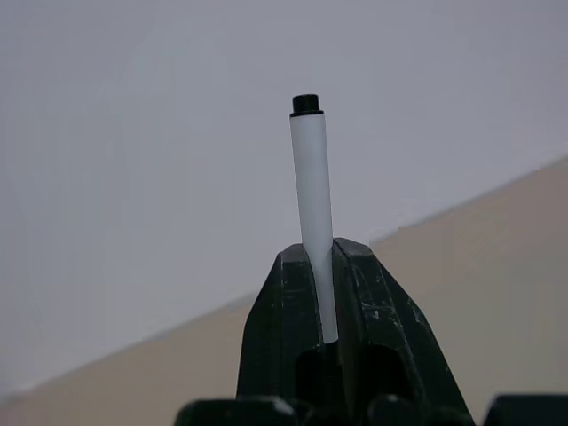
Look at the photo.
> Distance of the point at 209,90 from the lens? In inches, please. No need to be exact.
20
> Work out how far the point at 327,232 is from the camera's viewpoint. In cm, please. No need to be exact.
9
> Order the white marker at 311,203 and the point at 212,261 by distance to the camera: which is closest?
white marker at 311,203
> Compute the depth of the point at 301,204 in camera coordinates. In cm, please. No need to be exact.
9
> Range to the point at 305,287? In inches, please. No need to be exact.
3
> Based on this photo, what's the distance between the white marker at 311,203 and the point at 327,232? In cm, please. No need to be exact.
1
